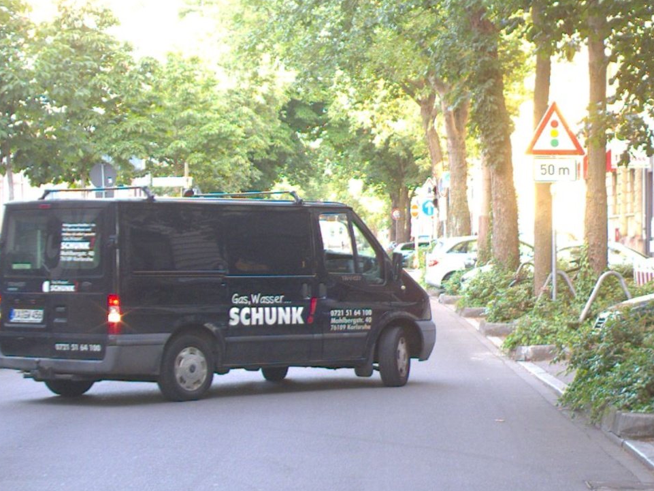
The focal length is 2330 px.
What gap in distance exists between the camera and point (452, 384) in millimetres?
24874

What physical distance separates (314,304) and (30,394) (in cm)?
309

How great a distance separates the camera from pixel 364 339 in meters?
23.8

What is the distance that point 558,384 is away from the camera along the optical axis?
25.0 meters

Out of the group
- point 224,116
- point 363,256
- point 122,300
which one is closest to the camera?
point 122,300

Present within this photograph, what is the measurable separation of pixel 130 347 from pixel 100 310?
53 centimetres

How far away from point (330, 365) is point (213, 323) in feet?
5.28

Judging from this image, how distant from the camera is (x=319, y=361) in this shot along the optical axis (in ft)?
77.4

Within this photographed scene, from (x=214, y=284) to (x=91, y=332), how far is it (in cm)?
126

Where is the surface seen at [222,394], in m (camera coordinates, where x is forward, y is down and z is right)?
(22.44, 1.42, -1.01)

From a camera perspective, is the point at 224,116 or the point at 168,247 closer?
the point at 168,247

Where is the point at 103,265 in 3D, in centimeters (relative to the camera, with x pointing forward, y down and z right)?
(2238, 19, -214)

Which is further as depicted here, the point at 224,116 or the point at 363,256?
the point at 224,116

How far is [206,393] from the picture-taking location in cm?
2233

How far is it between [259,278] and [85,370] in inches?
76.0

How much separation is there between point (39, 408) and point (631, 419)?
6.09 meters

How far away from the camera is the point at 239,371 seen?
75.4 ft

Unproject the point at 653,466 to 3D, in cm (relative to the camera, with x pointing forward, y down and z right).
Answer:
(1653, 156, 232)

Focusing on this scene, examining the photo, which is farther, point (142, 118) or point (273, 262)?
point (142, 118)

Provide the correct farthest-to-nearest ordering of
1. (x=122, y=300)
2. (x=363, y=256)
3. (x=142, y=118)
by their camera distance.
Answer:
(x=142, y=118)
(x=363, y=256)
(x=122, y=300)

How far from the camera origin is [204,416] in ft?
68.1

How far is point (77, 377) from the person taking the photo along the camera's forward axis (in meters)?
22.3

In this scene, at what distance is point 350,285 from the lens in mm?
23756
